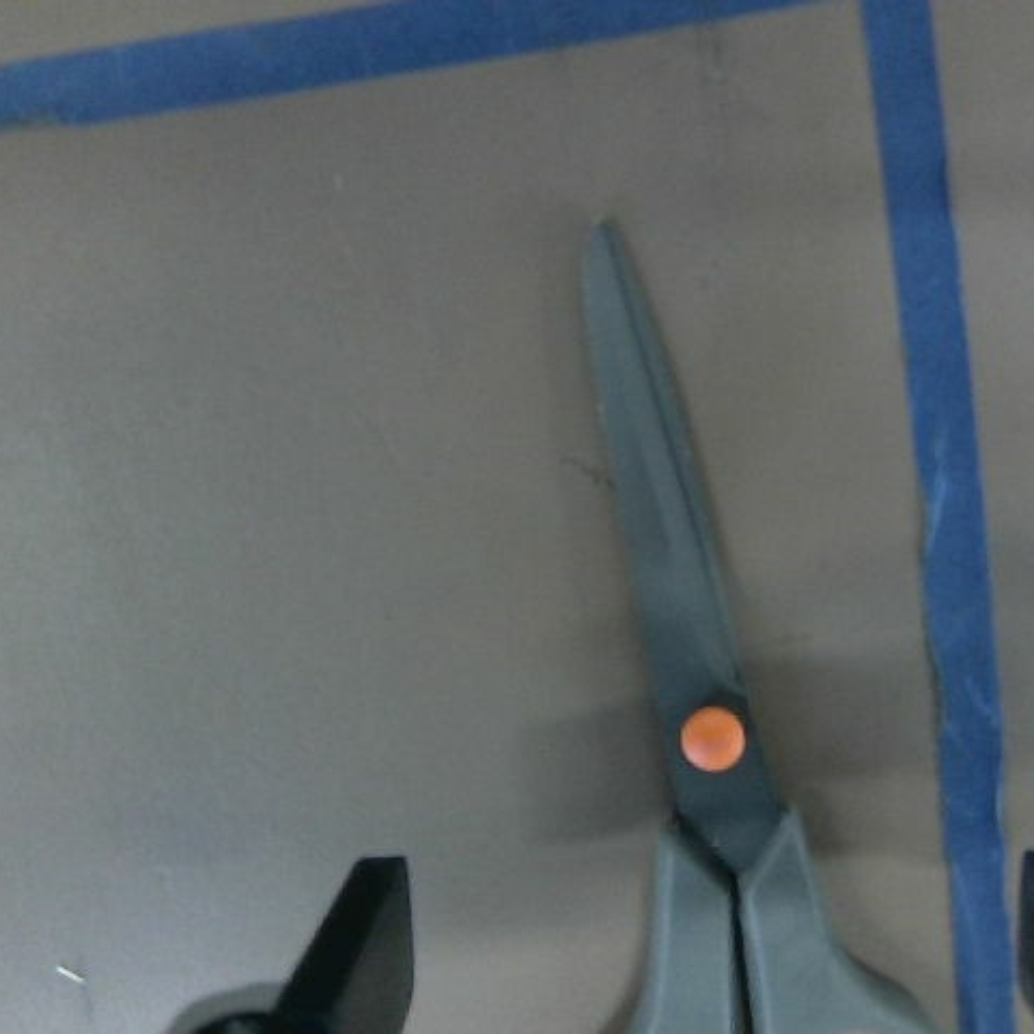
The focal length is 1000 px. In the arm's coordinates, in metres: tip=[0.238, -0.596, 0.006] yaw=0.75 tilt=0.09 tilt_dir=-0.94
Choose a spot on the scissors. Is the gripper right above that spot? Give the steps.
Scissors: at (746, 959)
Where the gripper would land: (706, 867)
Error right in the image ≈ 0.007 m
Error up in the image ≈ -0.017 m
Image right, in the arm's axes = (cos(yaw), sin(yaw)) = (cos(0.75), sin(0.75)) = (0.732, 0.682)
Image up, in the arm's axes = (-sin(yaw), cos(yaw)) = (-0.682, 0.732)
Move = error right * image right + error up * image up = 0.007 * (0.732, 0.682) + (-0.017) * (-0.682, 0.732) = (0.017, -0.008) m
Target = tip + move = (0.238, -0.596) + (0.017, -0.008) = (0.255, -0.604) m
Length of the move = sqrt(0.017^2 + (-0.008)^2) = 0.019 m
Lined up (within 0.02 m)? 0.019 < 0.02, so yes
